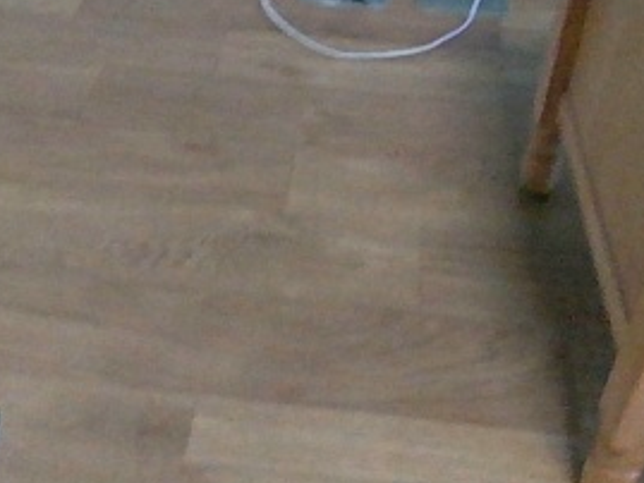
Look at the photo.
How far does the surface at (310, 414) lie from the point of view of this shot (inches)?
Approximately 30.2 inches.
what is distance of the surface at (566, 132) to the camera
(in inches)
I'd estimate 34.0 inches.
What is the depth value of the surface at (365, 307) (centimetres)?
The camera is 85.9 centimetres from the surface at (365, 307).
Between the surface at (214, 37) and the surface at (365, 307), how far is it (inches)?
Straight line: 18.7 inches.
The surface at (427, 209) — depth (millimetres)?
It's 962 millimetres away.
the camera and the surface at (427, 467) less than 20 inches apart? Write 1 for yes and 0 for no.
0
